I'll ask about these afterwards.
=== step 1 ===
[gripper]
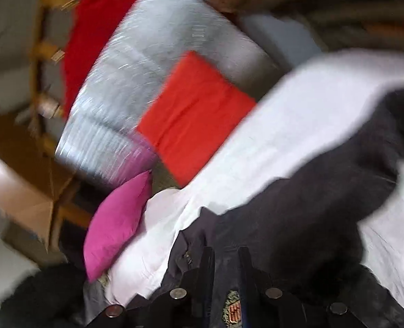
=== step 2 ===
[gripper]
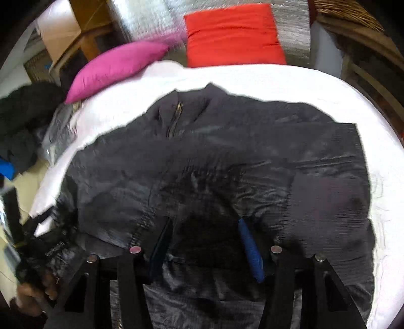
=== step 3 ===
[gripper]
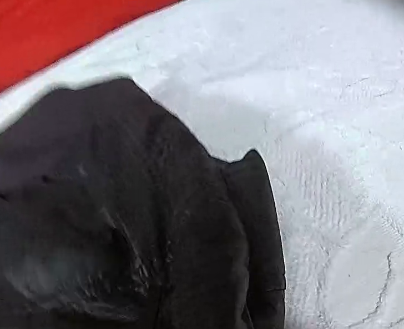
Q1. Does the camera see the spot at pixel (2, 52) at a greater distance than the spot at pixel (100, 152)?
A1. yes

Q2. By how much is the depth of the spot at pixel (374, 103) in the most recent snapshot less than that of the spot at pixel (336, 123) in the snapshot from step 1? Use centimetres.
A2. 8.0 cm

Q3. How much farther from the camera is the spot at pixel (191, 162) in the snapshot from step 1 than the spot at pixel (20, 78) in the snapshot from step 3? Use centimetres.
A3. 18.5 cm

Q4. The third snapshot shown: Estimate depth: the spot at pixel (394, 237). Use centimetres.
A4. 14.1 cm

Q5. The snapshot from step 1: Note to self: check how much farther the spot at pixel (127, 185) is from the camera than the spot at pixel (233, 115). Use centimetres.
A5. 13.3 cm

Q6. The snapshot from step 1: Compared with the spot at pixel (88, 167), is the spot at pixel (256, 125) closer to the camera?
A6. yes

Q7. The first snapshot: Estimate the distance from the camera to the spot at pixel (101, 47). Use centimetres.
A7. 70.5 cm

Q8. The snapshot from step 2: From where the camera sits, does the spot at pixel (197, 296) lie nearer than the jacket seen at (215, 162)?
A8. yes

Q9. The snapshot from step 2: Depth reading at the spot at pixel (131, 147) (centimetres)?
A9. 22.6 cm

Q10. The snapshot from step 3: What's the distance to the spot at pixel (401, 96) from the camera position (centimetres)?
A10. 19.9 cm

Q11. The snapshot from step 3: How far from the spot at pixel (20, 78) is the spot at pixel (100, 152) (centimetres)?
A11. 45.9 cm

